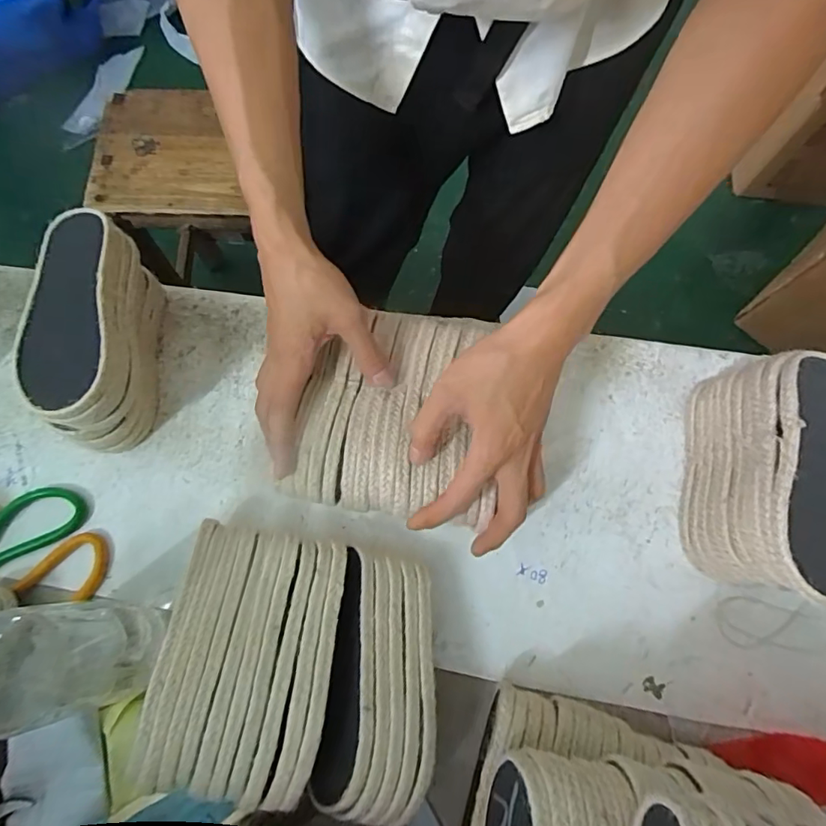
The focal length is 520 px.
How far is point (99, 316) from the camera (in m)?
0.402
